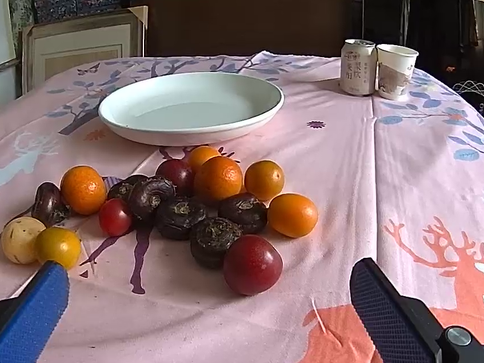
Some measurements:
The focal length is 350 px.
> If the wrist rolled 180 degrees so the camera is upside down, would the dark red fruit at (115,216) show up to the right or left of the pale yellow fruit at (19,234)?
Left
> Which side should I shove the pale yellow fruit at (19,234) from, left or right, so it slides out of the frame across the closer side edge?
Right
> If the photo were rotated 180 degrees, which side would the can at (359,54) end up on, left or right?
Left
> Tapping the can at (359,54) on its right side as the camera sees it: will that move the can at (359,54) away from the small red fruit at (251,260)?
No
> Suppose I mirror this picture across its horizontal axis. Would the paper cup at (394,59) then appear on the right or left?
Right
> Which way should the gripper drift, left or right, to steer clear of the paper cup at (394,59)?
Left
